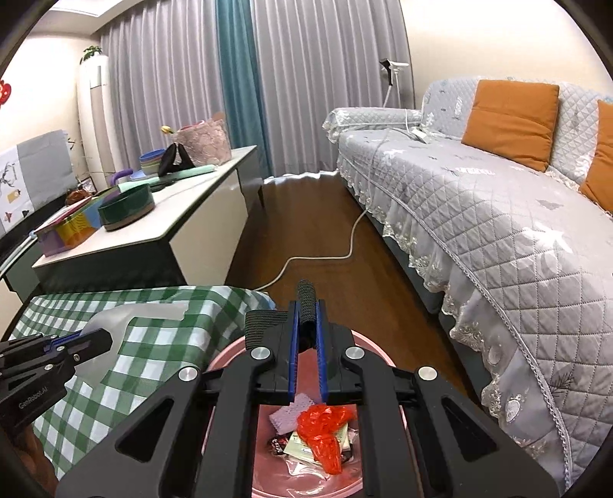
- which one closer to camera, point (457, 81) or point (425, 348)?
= point (425, 348)
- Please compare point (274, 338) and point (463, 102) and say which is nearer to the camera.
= point (274, 338)
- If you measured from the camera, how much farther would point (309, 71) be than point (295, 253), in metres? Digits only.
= 0.616
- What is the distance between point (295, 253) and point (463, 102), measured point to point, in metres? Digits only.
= 1.284
